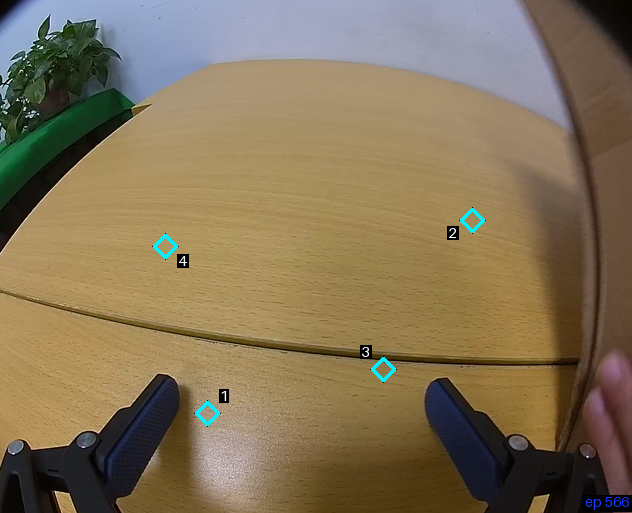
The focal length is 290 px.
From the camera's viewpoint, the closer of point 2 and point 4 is point 4.
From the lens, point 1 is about 9.6 centimeters away.
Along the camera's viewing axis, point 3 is 11.2 centimeters out.
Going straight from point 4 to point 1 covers 9.9 centimeters.
